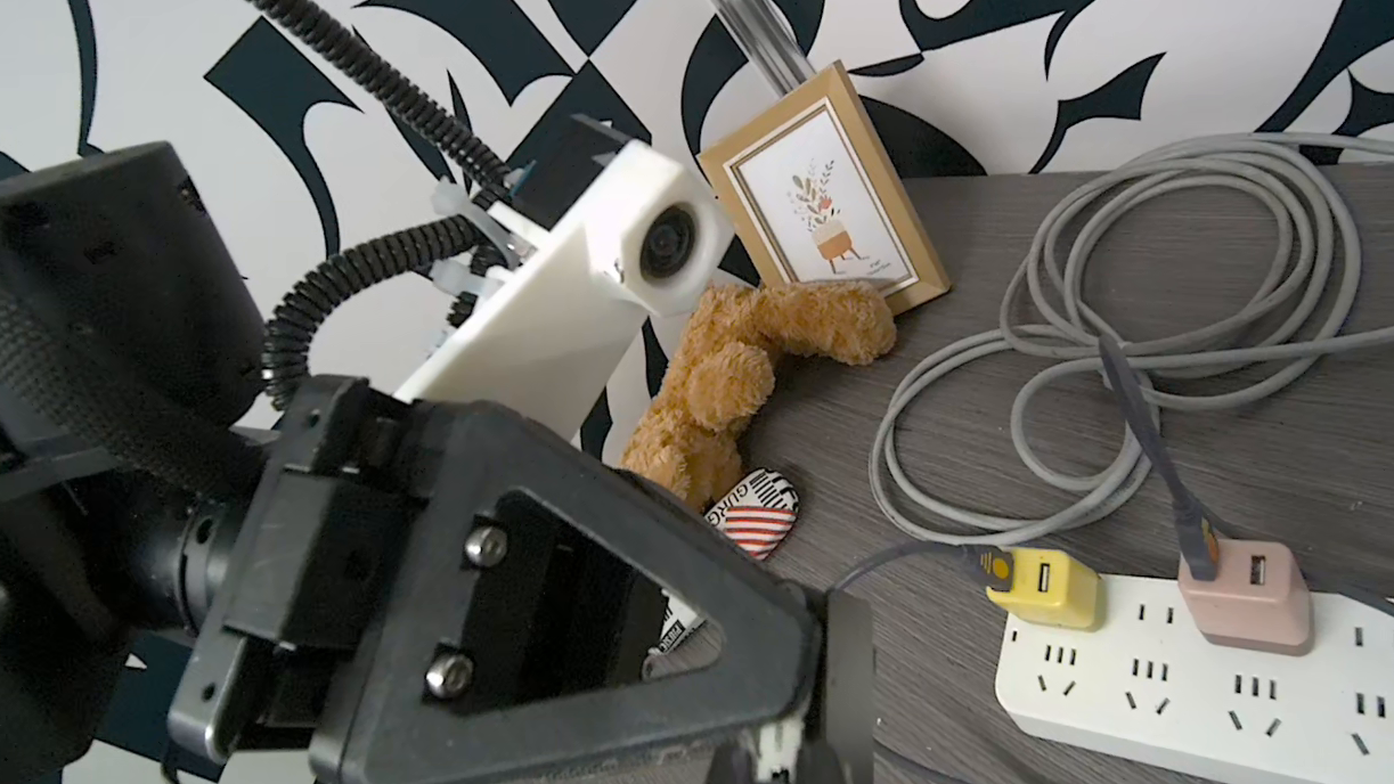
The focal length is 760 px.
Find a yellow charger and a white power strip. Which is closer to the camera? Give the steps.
Yellow charger: at (1045, 586), depth ~ 34.9 cm
White power strip: at (1358, 724), depth ~ 29.4 cm
Compare the depths: 29.4 < 34.9
Closer: white power strip
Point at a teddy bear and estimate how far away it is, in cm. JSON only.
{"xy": [742, 329], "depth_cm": 62.8}
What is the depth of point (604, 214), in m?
0.18
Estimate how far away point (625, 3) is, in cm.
67.5
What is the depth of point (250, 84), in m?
0.53
